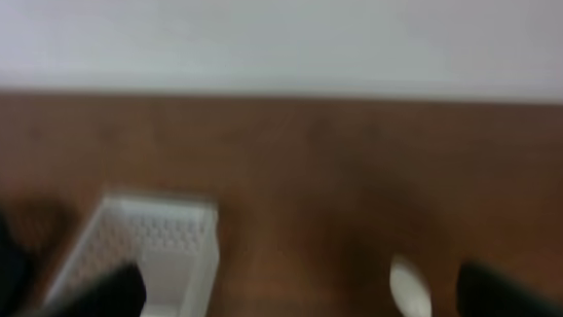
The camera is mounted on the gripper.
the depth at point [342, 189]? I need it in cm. 44.3 cm
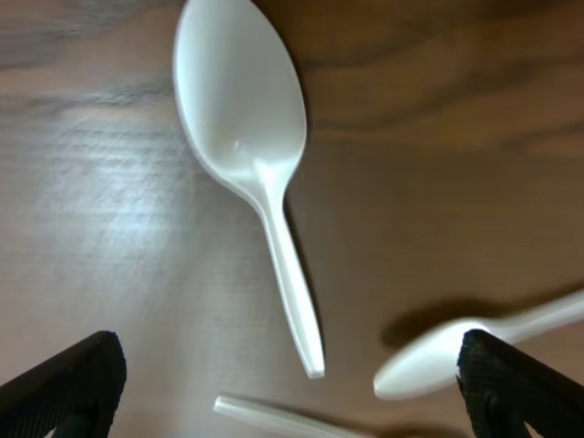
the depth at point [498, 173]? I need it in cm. 14.2 cm
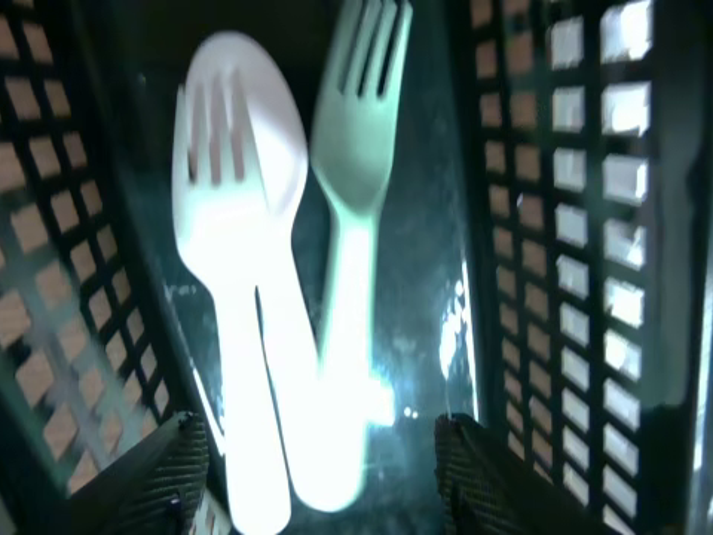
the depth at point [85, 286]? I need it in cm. 10.6 cm
